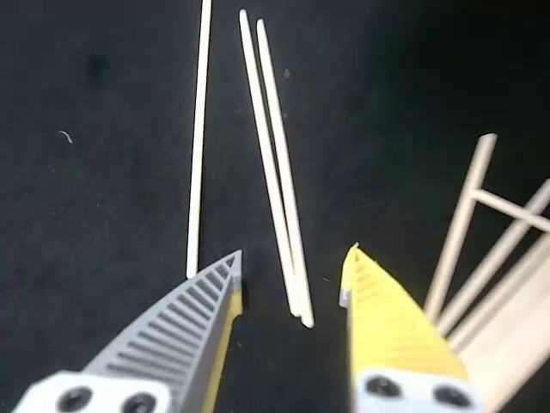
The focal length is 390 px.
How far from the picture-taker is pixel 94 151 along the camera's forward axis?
0.240m

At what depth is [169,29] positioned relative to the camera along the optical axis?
9.76 inches

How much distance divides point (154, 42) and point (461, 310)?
0.244m

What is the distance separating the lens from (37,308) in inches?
9.11

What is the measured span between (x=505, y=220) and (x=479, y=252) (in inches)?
0.97

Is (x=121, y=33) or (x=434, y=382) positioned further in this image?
(x=121, y=33)

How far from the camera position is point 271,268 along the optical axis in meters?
0.229

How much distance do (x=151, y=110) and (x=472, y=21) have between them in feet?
0.677

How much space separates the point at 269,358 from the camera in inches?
8.84

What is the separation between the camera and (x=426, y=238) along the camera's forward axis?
230 millimetres

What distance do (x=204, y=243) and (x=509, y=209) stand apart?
18.1cm

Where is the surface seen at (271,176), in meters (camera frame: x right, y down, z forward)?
(0.004, -0.015, 0.236)

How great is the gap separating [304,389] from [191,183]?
0.445 feet

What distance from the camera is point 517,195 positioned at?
0.758ft

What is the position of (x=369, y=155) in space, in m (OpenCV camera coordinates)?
(0.062, -0.028, 0.236)

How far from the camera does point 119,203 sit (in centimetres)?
23.6

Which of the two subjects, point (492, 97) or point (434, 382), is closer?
point (434, 382)

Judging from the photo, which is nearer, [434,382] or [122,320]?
[434,382]

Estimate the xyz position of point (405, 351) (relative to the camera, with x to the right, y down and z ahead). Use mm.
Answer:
(31, 33, 87)

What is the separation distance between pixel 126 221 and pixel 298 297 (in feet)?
0.366

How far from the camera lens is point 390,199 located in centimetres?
23.3
